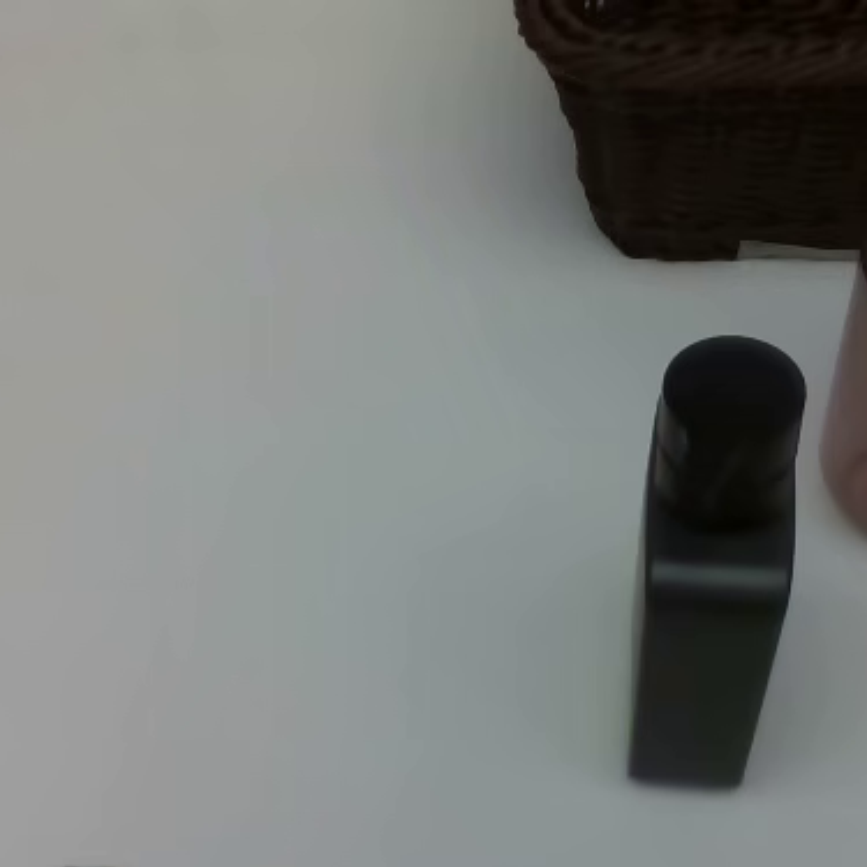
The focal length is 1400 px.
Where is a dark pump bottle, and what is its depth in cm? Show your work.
Location: (717, 498)
Edge pixels: (642, 555), (791, 568)
Apparent span = √((791 − 642)² + (568 − 555)²) = 150 px
Actual span ≈ 3.4 cm
Depth = focal length × actual span ÷ apparent span = 1400 × 3.4 ÷ 150 = 31.7 cm
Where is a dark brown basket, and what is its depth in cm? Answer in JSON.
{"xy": [734, 121], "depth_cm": 44.5}
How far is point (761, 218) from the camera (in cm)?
48.7
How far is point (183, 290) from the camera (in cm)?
49.8
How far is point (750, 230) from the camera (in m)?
0.492
